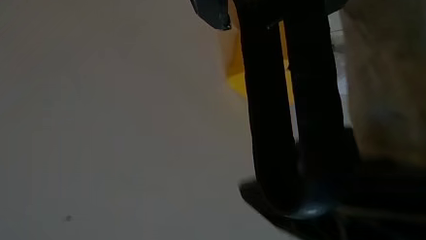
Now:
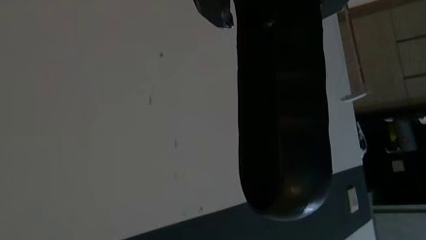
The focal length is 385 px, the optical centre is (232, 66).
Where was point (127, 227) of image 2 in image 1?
out of view
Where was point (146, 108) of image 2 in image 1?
out of view
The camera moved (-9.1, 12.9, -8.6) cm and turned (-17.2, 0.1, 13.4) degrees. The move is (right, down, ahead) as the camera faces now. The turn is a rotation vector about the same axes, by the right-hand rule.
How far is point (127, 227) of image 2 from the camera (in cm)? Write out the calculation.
Match in image 1: out of view, so can't triangulate
Depth by eye ≈ 54.0 cm
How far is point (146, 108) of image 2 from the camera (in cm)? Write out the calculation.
Match in image 1: out of view, so can't triangulate
Depth by eye ≈ 60.2 cm
